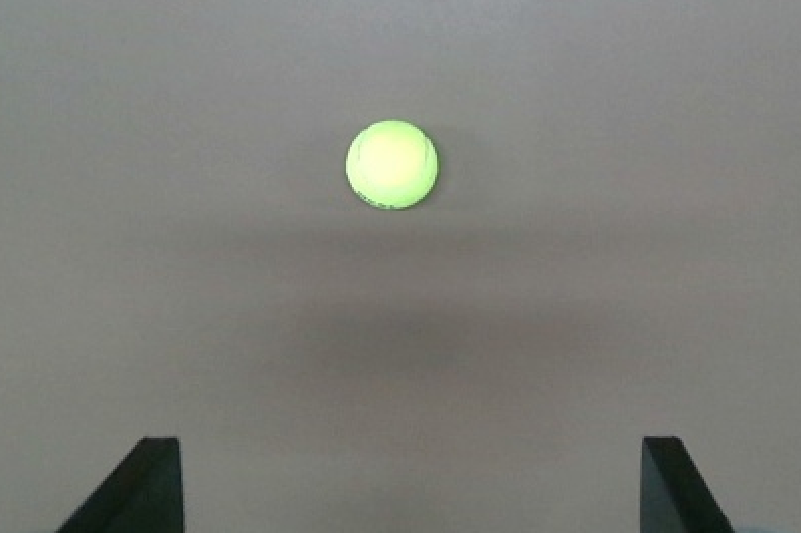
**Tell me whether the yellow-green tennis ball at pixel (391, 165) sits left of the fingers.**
Yes

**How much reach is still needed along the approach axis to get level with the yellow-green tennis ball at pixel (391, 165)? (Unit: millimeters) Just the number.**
400

